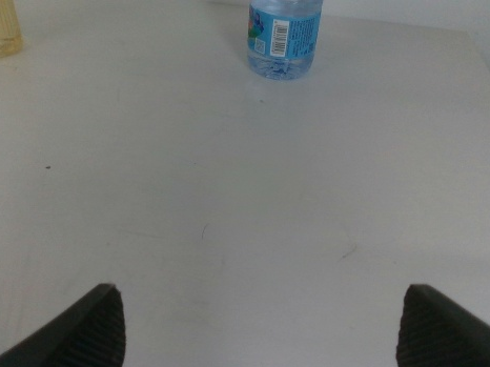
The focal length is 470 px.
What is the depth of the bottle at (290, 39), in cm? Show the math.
Real size ≈ 6.4 cm
Edge pixels: (248, 39), (315, 39)
Size in pixels = 315 − 248 = 67 px
Depth = focal length × real size / size in pixels = 470 × 6.4 / 67 = 44.9 cm
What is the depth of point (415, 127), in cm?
42.0
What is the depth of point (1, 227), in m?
0.30
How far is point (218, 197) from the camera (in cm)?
33.4
